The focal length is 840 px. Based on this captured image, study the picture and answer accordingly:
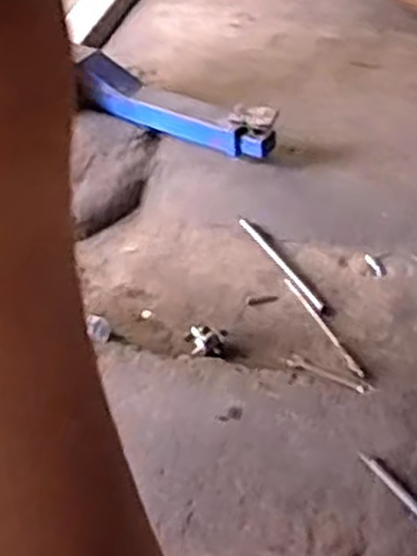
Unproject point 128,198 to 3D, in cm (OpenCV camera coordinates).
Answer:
(-25.6, -25.5, 274.6)

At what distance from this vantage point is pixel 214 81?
285.7cm

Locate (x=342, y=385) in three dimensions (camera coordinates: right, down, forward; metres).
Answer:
(0.332, 0.266, 2.045)

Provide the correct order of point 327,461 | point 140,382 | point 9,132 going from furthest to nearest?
point 140,382 > point 327,461 > point 9,132

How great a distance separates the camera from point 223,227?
2638mm

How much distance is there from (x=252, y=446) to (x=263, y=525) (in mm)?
204

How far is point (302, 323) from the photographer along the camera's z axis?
2292mm

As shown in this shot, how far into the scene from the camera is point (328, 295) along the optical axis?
7.762 feet

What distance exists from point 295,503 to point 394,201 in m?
1.14

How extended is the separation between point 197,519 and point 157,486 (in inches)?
4.35

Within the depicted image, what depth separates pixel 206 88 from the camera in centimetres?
287.2

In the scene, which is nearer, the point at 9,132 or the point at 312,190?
the point at 9,132

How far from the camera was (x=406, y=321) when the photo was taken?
223.4 centimetres

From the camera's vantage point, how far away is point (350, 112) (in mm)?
2741

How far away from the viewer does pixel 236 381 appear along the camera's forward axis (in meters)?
2.07

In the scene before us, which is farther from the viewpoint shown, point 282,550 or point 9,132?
point 282,550

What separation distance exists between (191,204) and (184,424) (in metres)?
0.97

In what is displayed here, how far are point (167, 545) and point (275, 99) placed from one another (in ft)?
5.25

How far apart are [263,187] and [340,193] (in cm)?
24.6

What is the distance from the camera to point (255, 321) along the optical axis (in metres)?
2.33

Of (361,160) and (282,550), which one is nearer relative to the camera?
(282,550)

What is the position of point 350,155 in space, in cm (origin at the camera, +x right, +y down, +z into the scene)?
(46.0, -39.5, 271.1)

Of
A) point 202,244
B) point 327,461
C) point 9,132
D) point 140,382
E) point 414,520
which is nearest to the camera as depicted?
point 9,132
